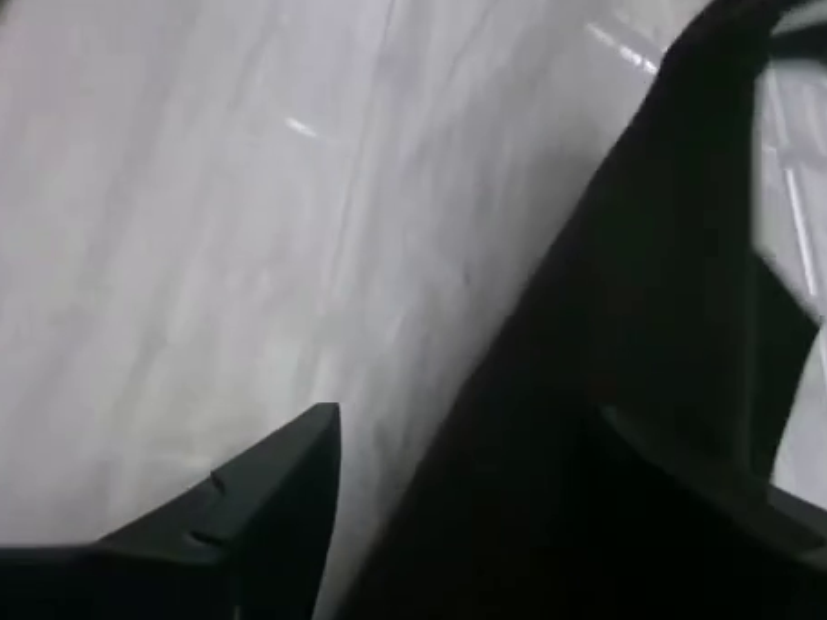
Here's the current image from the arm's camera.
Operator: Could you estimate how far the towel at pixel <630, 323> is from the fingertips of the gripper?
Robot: 47 millimetres
